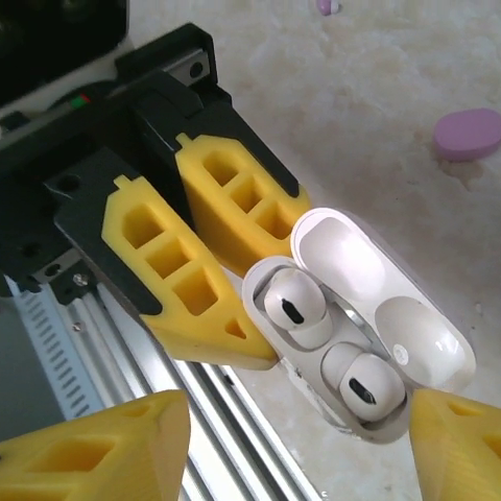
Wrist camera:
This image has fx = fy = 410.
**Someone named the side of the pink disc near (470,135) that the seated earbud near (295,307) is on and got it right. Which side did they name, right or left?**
left

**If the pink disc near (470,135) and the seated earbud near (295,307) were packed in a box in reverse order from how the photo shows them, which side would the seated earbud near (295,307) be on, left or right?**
right

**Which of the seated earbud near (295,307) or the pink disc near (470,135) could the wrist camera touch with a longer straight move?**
the pink disc

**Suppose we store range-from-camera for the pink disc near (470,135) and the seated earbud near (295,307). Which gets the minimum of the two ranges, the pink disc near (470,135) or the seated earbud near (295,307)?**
the seated earbud

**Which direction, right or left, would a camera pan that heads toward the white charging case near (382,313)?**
right

